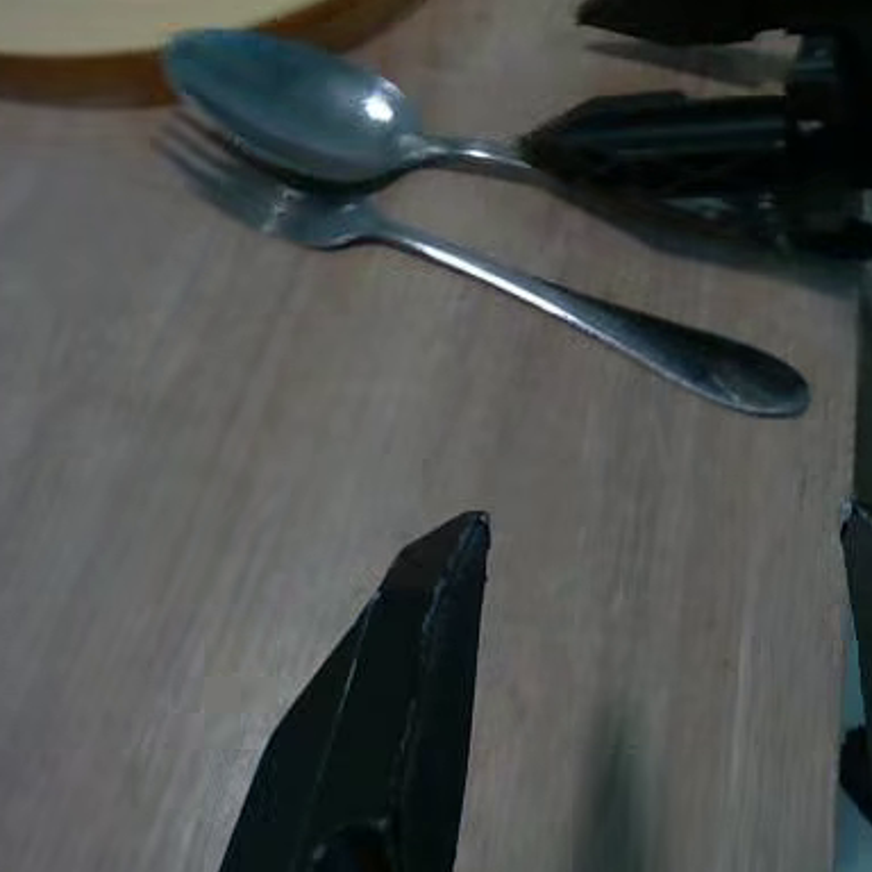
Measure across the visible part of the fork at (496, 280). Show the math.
Actual size: about 17.0 cm
Edges: (166, 156), (807, 398)
Size in the image = sqrt((807 - 166)^2 + (398 - 156)^2) = 685 px
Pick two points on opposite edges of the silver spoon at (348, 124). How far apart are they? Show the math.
Actual size: about 7.6 cm
Edges: (165, 59), (462, 165)
Size in the image = sqrt((462 - 165)^2 + (165 - 59)^2) = 315 px
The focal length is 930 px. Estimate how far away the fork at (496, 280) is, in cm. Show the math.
Depth = focal length * actual size / size in the image = 930 * 17.0 / 685 = 23.1 cm
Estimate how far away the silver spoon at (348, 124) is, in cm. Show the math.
Depth = focal length * actual size / size in the image = 930 * 7.6 / 315 = 22.4 cm
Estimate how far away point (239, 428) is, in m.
0.200
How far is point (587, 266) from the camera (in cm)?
22.5
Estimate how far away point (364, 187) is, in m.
0.232
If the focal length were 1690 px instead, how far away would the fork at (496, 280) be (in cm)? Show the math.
Depth = focal length * actual size / size in the image = 1690 * 17.0 / 685 = 41.9 cm
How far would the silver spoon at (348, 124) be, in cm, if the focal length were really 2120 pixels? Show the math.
Depth = focal length * actual size / size in the image = 2120 * 7.6 / 315 = 51.1 cm
